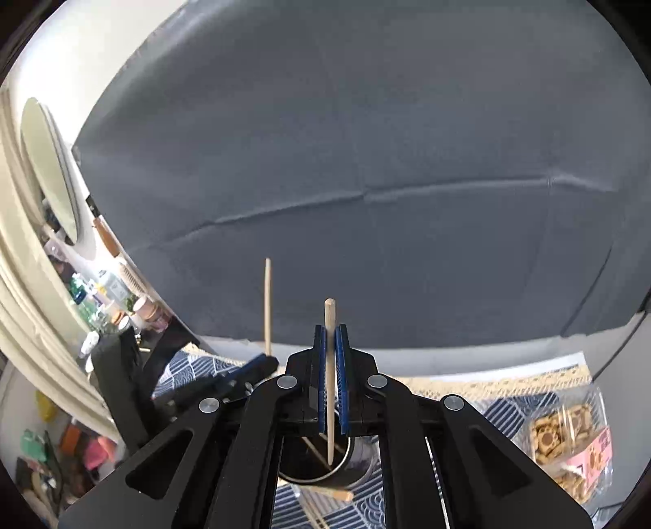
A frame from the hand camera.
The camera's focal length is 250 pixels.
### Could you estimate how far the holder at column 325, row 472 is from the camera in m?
about 0.191m

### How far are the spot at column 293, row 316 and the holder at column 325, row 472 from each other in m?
about 0.272m

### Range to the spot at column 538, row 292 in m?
about 0.257m

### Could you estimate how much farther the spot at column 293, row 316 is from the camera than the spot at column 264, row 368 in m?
about 0.215m

